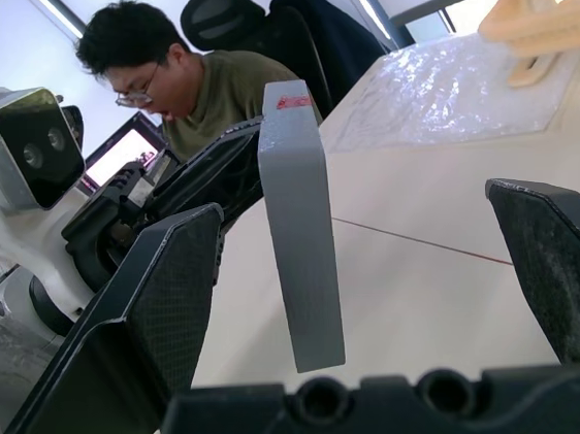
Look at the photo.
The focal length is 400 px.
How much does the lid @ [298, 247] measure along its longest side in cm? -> 9.0
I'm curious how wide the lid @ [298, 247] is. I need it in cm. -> 1.5
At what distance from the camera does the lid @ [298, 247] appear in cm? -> 10.0
